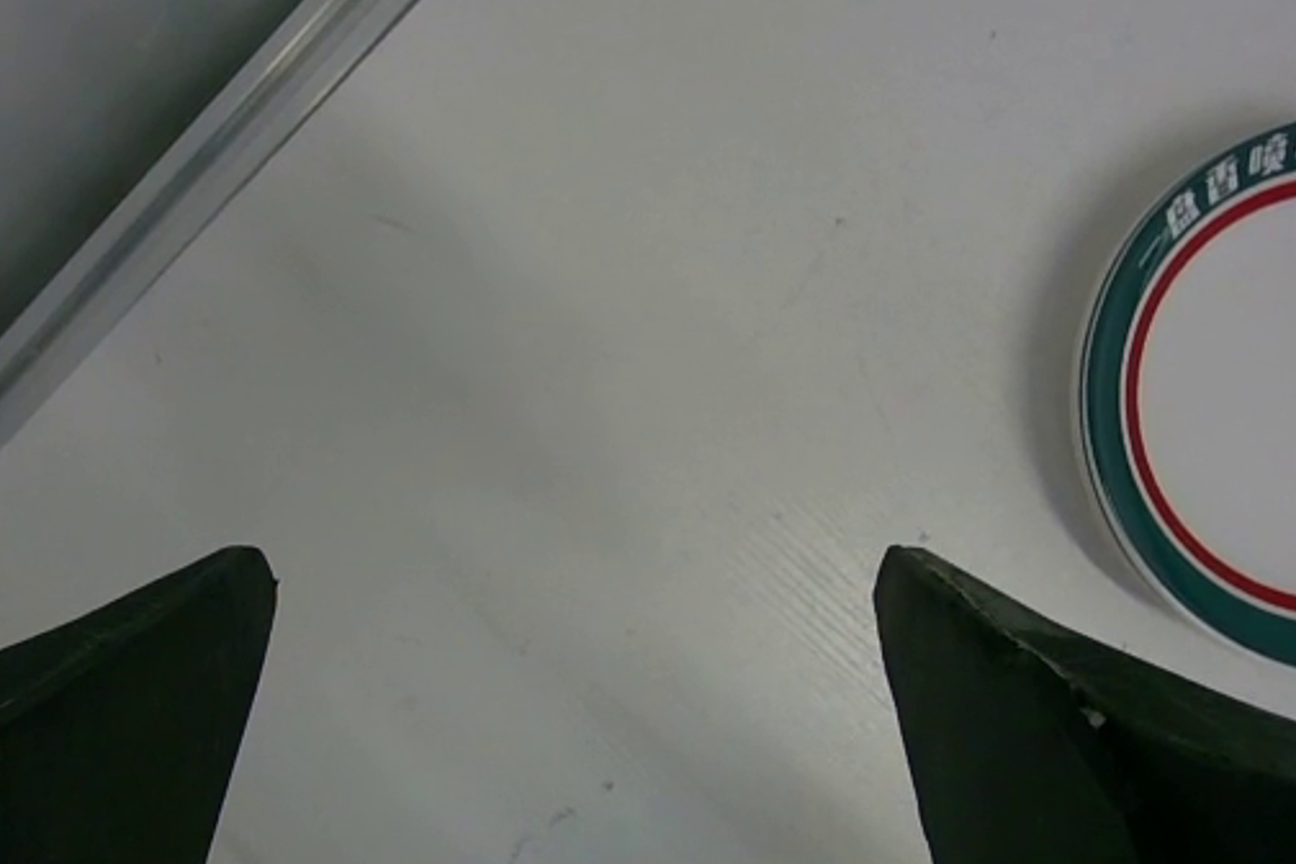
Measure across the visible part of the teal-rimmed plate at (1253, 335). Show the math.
Actual size: about 17.7 cm
Edge pixels: (1249, 140), (1249, 649)
Size in pixels = 649 - 140 = 509 px
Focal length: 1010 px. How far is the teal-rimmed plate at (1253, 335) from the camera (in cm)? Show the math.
Depth = focal length * actual size / size in pixels = 1010 * 17.7 / 509 = 35.1 cm
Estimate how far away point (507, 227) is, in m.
0.385
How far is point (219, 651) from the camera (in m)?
0.131
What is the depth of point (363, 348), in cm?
38.8
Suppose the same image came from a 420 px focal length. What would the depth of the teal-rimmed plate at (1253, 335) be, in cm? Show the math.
Depth = focal length * actual size / size in pixels = 420 * 17.7 / 509 = 14.6 cm
